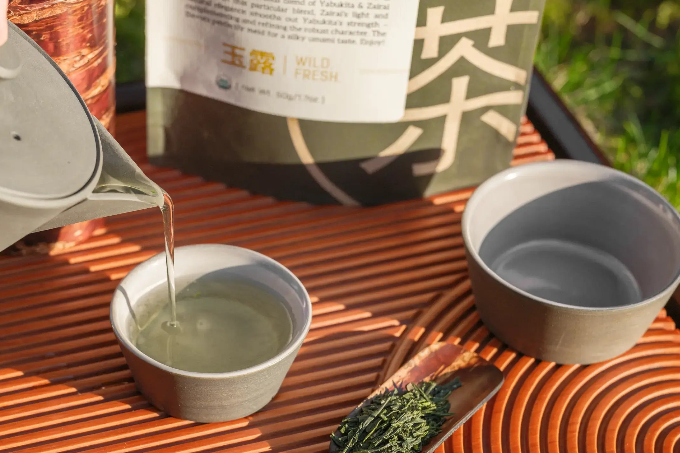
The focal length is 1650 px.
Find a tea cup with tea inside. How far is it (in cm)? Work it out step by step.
Position in the image: (211, 330)
Edge pixels: (121, 345), (310, 315)
Size in pixels = √((310 - 121)² + (345 - 315)²) = 191 px
Real size ≈ 6.3 cm
Depth = focal length × real size / size in pixels = 1650 × 6.3 / 191 = 54.4 cm
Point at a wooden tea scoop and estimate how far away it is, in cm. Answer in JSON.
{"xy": [458, 400], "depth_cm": 53.7}
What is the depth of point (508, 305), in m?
0.544
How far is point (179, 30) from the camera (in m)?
0.592
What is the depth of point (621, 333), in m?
0.540
